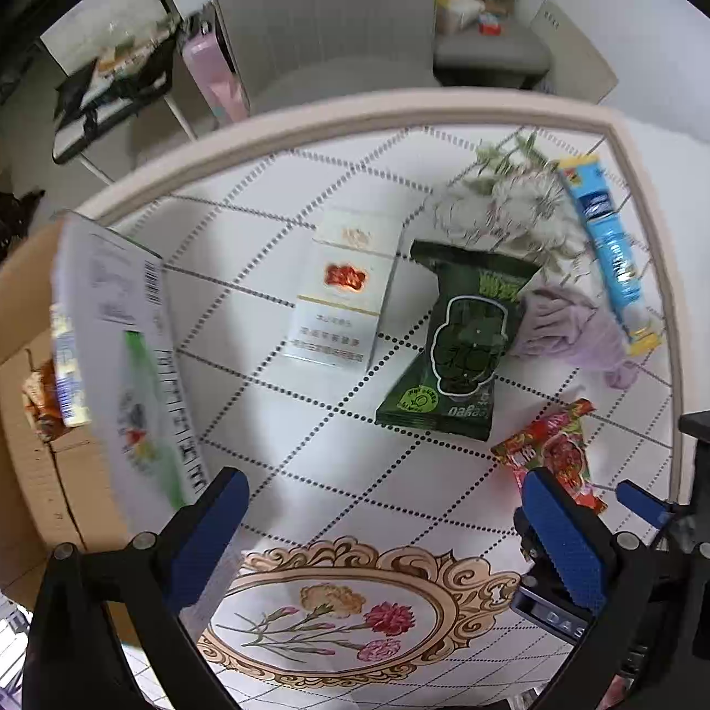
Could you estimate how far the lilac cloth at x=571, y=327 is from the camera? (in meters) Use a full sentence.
The depth of the lilac cloth at x=571, y=327 is 0.179 m.

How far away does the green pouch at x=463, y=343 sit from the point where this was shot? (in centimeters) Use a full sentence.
The camera is separated from the green pouch at x=463, y=343 by 17.5 cm.

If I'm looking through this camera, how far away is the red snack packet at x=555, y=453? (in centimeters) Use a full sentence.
The red snack packet at x=555, y=453 lies at roughly 20.5 cm from the camera.

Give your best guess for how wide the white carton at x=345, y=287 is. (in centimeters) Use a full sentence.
In reality, the white carton at x=345, y=287 is 5.6 cm wide.

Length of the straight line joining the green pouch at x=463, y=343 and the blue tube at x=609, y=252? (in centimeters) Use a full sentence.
Going straight from the green pouch at x=463, y=343 to the blue tube at x=609, y=252 covers 15.8 cm.

